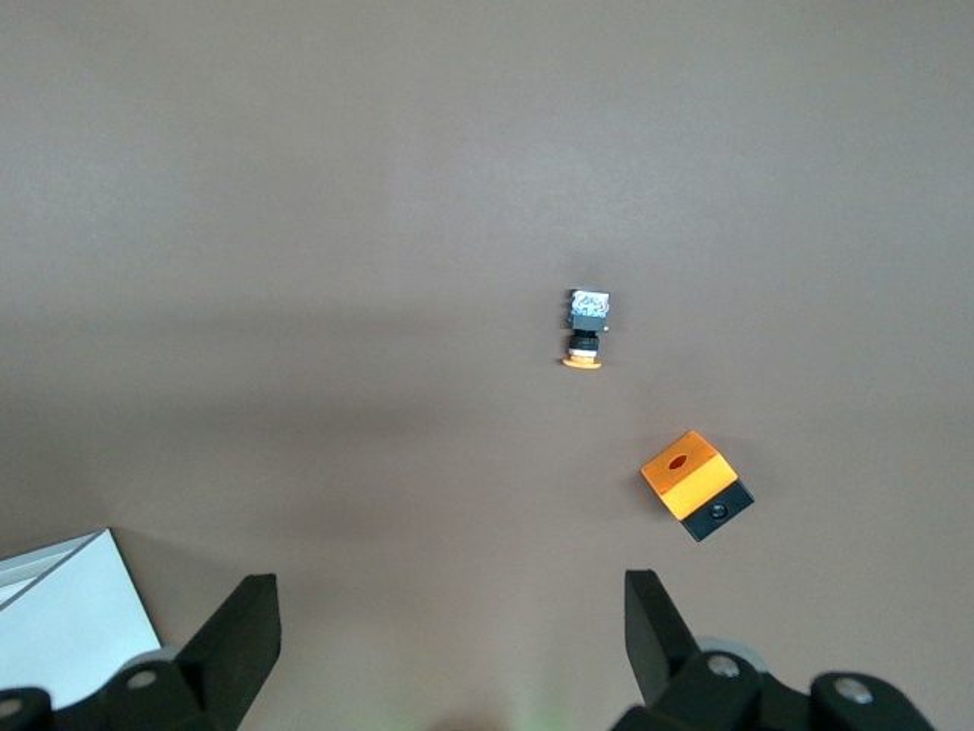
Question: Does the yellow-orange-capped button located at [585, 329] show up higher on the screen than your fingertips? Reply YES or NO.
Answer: YES

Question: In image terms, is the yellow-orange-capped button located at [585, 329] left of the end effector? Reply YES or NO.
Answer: NO

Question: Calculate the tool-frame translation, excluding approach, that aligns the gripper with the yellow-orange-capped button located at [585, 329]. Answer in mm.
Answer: right 108 and up 48

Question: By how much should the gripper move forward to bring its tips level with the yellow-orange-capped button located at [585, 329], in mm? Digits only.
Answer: 426

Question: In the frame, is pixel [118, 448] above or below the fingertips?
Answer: above

